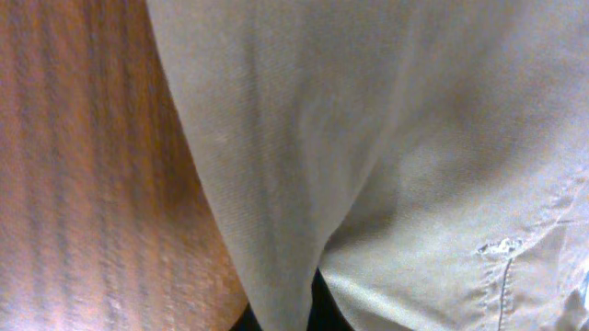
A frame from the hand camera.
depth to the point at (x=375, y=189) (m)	0.133
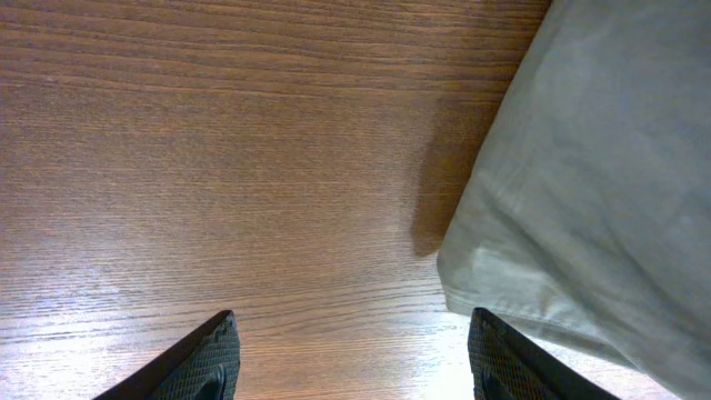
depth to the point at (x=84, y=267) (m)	0.228
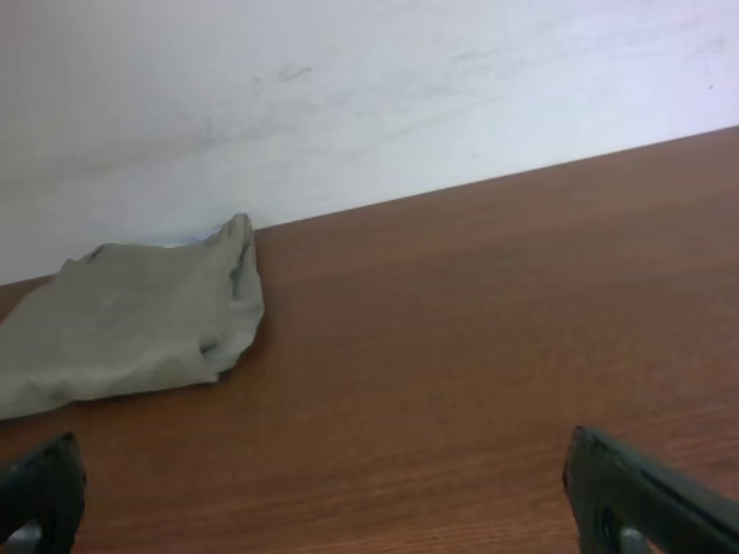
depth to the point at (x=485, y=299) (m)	0.419
